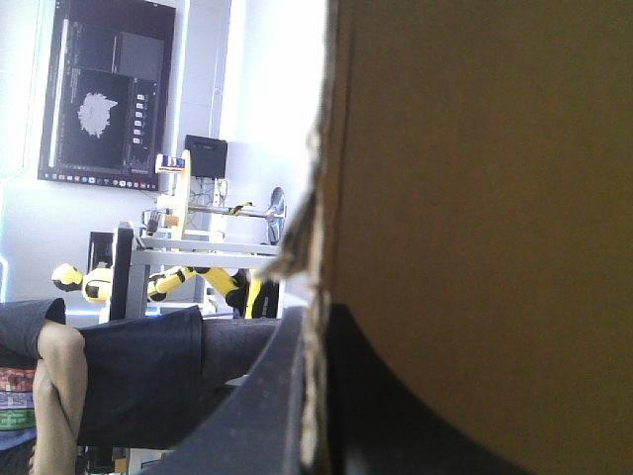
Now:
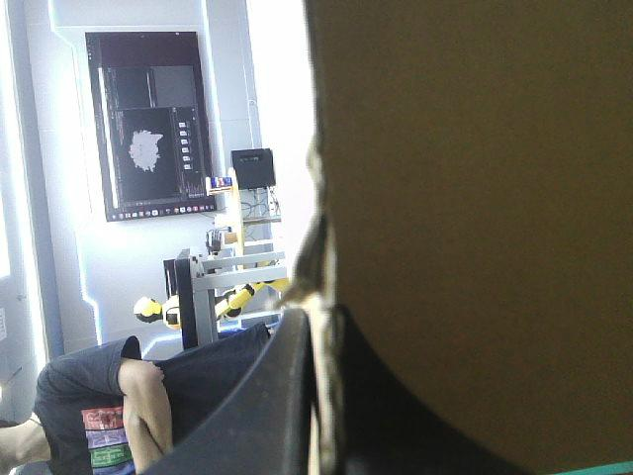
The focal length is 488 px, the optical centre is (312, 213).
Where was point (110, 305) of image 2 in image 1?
[22, 266]
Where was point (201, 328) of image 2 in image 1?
[130, 302]
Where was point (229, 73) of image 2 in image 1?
[201, 58]
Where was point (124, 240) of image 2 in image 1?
[52, 202]
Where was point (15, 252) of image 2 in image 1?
out of view
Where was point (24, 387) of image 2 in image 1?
out of view
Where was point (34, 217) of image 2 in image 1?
out of view
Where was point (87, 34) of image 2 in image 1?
out of view
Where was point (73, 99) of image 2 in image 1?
[29, 44]
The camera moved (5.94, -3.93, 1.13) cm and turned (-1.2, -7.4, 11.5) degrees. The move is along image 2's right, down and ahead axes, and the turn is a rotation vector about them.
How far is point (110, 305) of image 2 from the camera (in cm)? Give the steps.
In image 1: (22, 266)
Lens distortion: small
Corrected for the turn = (22, 266) rotated by (1.2, 7.4, -11.5) degrees = (116, 300)
Parallax in x = 116 - 110 = 6 px, too small to triangulate
Depth ≈ 447.5 cm
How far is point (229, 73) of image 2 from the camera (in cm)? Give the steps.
In image 1: (201, 58)
Lens distortion: small
Corrected for the turn = (201, 58) rotated by (1.2, 7.4, -11.5) degrees = (236, 69)
Parallax in x = 236 - 229 = 7 px, too small to triangulate
Depth ≈ 457.4 cm
